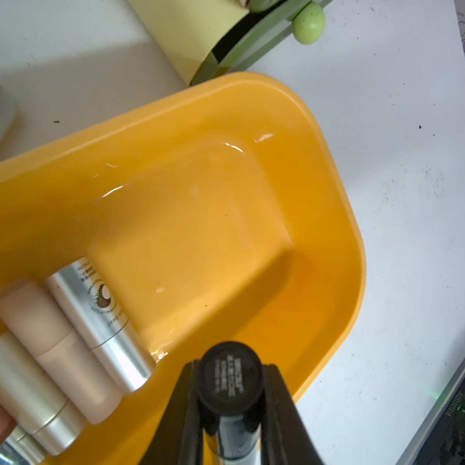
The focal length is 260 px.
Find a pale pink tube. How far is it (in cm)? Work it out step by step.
Position in the image: (27, 309)
Endpoints: (8, 286), (112, 411)
Span in the image = √((112 − 8)² + (411 − 286)²) = 163 px
Actual span ≈ 8.4 cm
Depth = focal length × actual span / span in the image = 260 × 8.4 / 163 = 13.4 cm
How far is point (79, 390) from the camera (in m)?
0.14
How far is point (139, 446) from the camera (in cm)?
16.2
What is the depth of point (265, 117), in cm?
16.6
